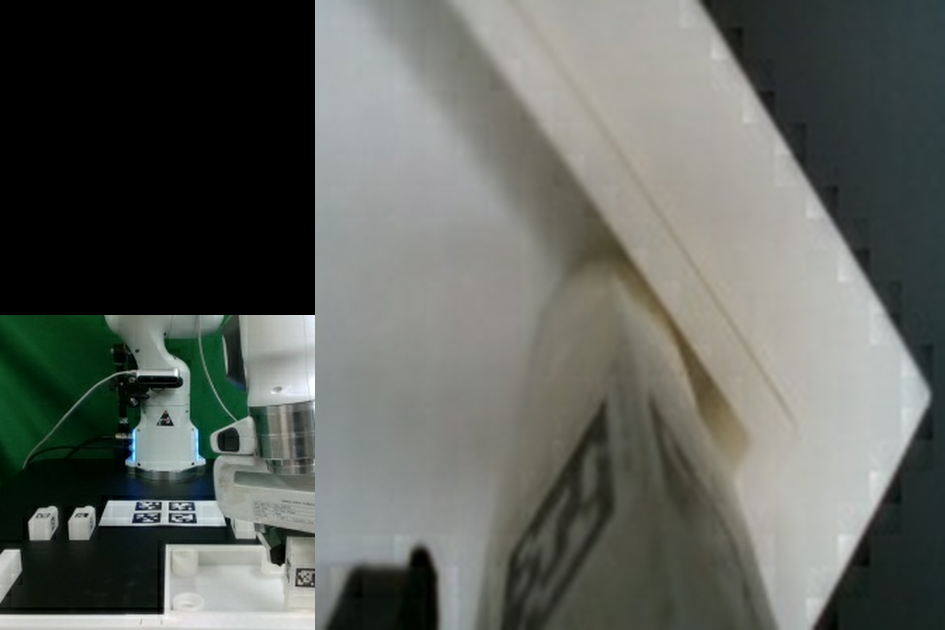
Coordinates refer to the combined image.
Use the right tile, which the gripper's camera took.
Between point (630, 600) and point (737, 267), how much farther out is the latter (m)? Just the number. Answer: 0.052
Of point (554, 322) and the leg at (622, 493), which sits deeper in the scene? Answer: point (554, 322)
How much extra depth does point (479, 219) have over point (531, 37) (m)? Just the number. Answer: 0.029
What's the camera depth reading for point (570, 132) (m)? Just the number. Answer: 0.107
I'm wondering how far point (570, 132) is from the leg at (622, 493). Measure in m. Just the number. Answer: 0.045
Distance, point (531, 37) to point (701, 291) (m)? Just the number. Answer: 0.039
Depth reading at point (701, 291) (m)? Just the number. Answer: 0.114
